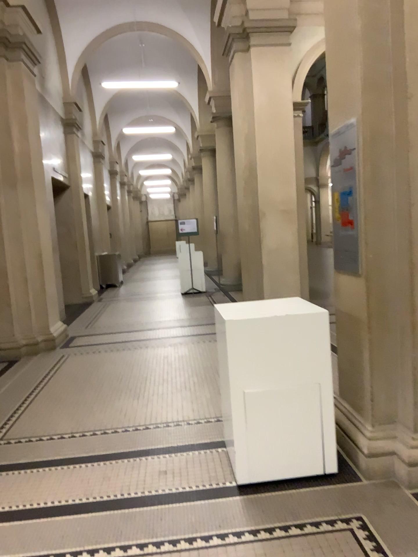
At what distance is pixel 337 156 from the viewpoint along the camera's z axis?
2.80m

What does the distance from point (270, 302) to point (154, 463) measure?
131 centimetres

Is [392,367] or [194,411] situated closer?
[392,367]

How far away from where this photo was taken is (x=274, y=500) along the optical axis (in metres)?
2.56

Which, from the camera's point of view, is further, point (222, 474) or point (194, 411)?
point (194, 411)

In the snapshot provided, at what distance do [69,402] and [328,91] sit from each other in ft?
11.0

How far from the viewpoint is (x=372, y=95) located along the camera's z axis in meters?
2.61

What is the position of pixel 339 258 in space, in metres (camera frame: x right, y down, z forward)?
(0.83, -0.12, 2.99)

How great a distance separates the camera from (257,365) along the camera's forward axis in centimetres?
264

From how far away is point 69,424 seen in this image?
149 inches

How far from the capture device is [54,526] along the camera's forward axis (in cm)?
246

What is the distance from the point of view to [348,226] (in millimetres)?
2867

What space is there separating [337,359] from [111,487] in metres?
1.64

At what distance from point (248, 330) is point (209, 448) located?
1.08 metres

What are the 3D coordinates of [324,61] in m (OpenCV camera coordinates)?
(0.76, -1.44, 3.10)

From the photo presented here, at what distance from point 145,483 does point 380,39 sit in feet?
9.45

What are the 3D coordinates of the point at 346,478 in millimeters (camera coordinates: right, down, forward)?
(800, 1186, 2738)

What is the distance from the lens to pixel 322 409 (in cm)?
272

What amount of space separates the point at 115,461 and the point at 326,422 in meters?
1.43

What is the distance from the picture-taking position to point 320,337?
2.68m
